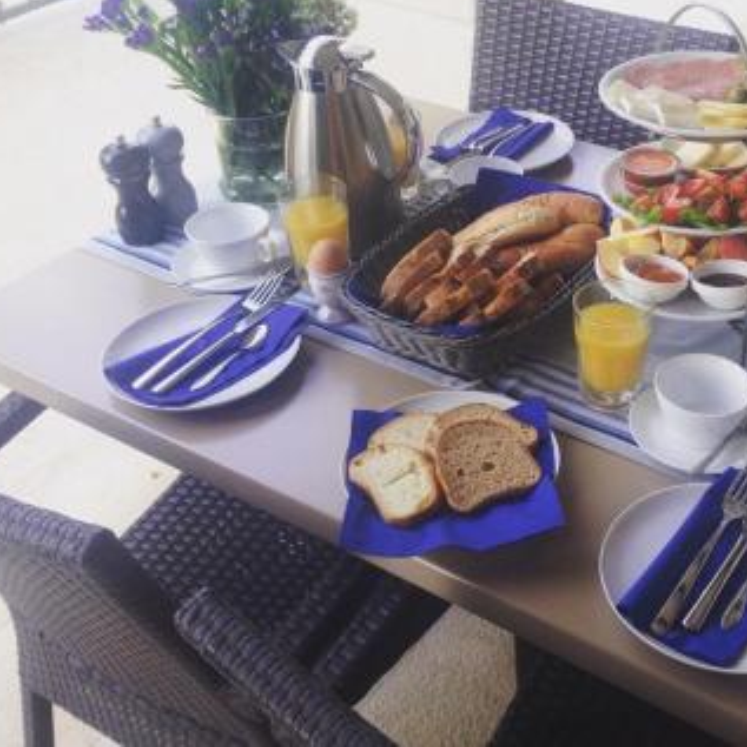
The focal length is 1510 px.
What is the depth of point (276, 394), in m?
1.525
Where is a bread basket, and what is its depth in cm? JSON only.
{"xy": [432, 338], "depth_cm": 150.2}
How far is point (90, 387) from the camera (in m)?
1.538
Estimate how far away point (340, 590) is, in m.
1.644
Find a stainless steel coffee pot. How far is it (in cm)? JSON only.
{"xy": [349, 135], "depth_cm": 167.4}
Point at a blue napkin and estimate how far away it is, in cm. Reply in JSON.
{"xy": [446, 519], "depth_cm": 136.7}
